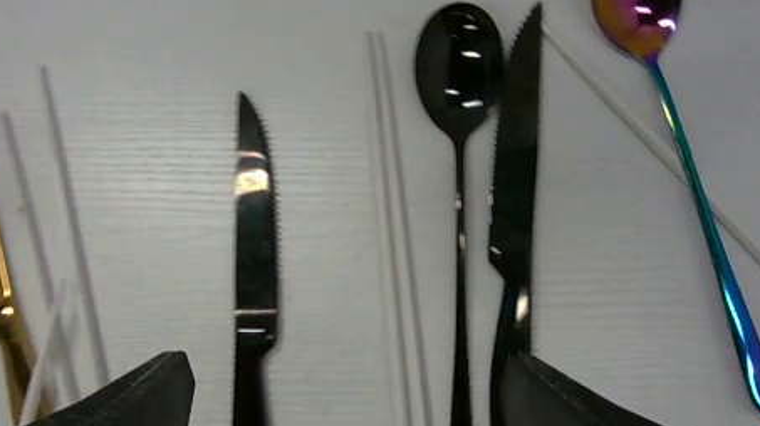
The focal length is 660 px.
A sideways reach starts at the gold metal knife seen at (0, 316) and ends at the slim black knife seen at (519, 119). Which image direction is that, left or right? Right.
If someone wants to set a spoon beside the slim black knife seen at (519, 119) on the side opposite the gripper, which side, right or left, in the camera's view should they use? Right.
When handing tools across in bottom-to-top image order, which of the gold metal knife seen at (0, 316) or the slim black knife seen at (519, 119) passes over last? The slim black knife.
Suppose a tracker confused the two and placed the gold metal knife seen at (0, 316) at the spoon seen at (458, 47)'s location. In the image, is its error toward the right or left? Right.
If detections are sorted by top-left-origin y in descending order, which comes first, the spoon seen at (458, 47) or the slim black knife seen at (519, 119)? The slim black knife.
